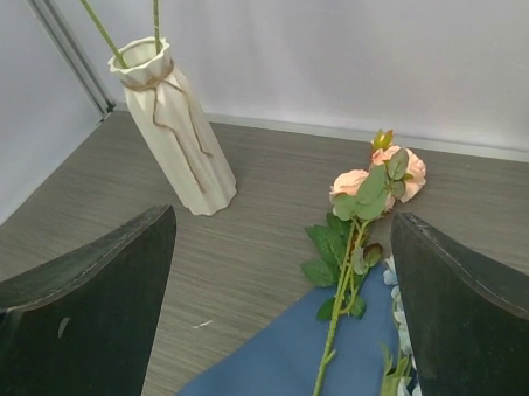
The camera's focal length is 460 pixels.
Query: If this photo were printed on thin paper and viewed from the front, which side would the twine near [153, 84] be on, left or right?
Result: Left.
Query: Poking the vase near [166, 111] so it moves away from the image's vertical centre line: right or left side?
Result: Right.
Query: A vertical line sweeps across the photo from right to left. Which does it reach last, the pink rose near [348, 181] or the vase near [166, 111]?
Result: The vase.
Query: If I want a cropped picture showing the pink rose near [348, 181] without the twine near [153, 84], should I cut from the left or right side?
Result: Left.
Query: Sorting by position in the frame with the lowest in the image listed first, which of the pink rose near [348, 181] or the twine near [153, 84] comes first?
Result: The pink rose.
